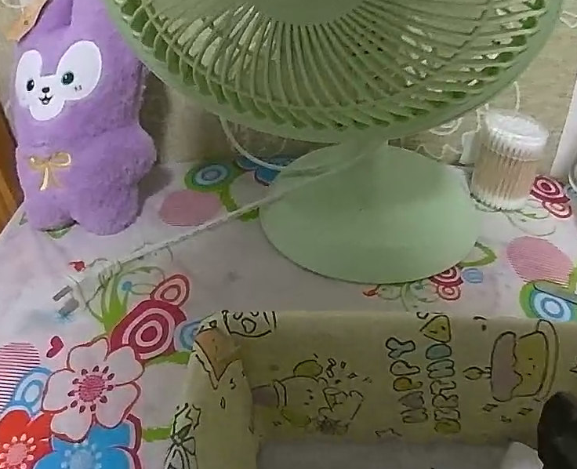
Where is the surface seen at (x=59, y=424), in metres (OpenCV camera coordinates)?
(-0.144, 0.108, 0.256)

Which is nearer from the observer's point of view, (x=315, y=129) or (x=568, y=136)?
(x=315, y=129)

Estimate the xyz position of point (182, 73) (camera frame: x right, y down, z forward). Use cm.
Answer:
(-5.6, -9.0, 24.8)

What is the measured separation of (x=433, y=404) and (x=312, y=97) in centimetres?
15.3

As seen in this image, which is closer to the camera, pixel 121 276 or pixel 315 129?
pixel 315 129

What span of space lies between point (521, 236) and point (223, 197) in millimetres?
256

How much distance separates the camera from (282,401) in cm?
20.2

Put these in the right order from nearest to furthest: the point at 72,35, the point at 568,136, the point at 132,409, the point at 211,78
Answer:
the point at 211,78, the point at 132,409, the point at 72,35, the point at 568,136

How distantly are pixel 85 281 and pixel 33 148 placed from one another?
125 mm

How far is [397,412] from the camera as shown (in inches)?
7.87

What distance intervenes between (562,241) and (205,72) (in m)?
0.313

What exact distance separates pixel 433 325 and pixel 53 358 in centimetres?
25.5

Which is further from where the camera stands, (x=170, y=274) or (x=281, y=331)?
(x=170, y=274)

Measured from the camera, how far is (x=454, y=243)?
35.0 cm

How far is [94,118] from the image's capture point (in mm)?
357

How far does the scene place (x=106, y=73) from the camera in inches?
13.76

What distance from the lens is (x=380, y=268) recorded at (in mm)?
334

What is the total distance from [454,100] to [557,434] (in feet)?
0.591

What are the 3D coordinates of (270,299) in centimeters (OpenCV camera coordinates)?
(-1.2, 4.4, 32.6)

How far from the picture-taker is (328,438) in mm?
216

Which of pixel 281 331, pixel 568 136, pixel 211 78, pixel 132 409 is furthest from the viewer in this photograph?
pixel 568 136

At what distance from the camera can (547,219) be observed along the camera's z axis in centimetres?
39.0

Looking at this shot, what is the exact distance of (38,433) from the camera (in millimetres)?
252
